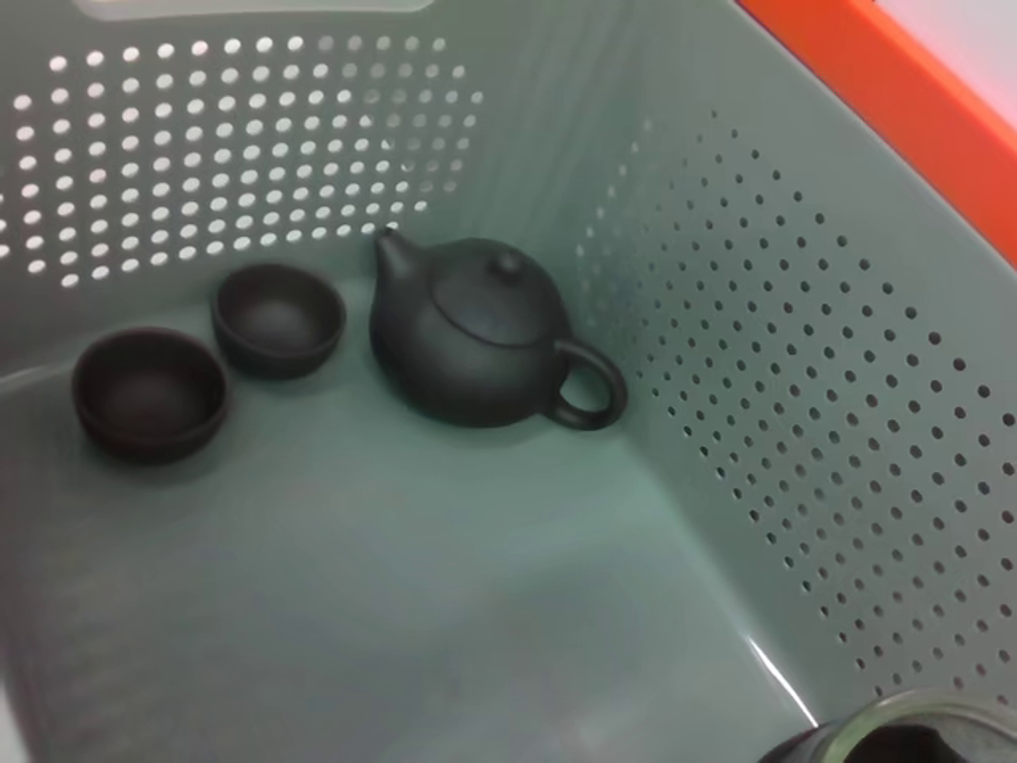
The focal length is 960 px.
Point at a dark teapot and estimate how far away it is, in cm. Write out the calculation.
Pixel: (471, 334)
Opposite edges: (371, 321), (586, 345)
Size in the image = √((586 − 371)² + (345 − 321)²) = 216 px
Actual size ≈ 8.5 cm
Depth = focal length × actual size / size in the image = 960 × 8.5 / 216 = 37.8 cm
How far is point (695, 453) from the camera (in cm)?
37.9
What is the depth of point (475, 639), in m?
0.334
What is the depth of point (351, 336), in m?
0.388
